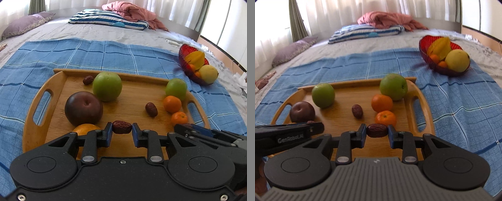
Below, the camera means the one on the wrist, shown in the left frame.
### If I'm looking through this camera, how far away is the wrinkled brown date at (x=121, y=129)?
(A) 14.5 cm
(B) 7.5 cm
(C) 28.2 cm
(A)

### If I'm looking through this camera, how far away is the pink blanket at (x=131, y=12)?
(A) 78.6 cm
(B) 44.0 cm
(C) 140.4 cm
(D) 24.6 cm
(A)

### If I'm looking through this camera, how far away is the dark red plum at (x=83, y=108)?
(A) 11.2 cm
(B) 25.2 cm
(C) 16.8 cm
(C)

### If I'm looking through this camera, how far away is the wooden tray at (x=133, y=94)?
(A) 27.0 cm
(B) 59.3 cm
(A)

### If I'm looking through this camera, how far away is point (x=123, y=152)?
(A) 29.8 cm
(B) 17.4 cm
(B)

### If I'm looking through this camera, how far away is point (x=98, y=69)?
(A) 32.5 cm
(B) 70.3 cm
(A)

